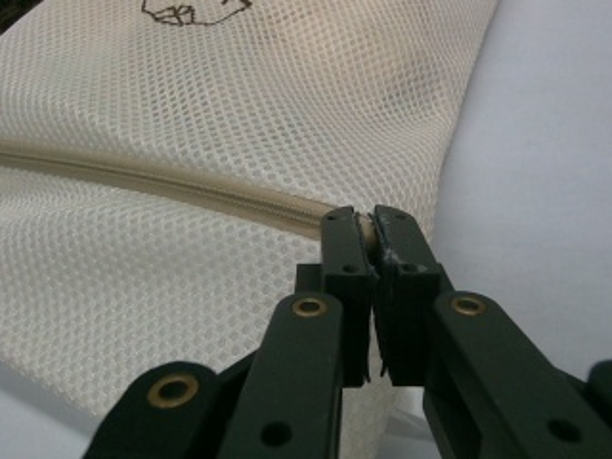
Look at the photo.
In the actual world, the spot at x=467, y=266 is how far from the spot at x=517, y=293?
Options: 5.6 inches | 0.8 inches | 1.5 inches | 2.9 inches
=> 0.8 inches
In the actual world, the spot at x=467, y=268 is how far from the spot at x=90, y=314?
Options: 5.5 inches | 1.3 inches | 0.7 inches | 2.7 inches
=> 5.5 inches
In the actual world, the spot at x=366, y=419 is how far from the spot at x=301, y=90?
Options: 9.6 inches | 5.3 inches
=> 5.3 inches
From the camera's point of view, is the spot at x=90, y=314 or the spot at x=301, y=90 farther away?
Options: the spot at x=90, y=314 | the spot at x=301, y=90
=> the spot at x=301, y=90
Depth reading at the spot at x=366, y=419?
Options: 3.9 inches | 6.1 inches | 2.5 inches
=> 3.9 inches
From where this photo was taken, how far away is the spot at x=467, y=266?
Options: 3.9 inches | 5.9 inches | 2.5 inches | 1.6 inches
=> 5.9 inches
From the camera's point of view, is the spot at x=500, y=343 or the spot at x=467, y=268 farther away?
Options: the spot at x=500, y=343 | the spot at x=467, y=268
=> the spot at x=467, y=268
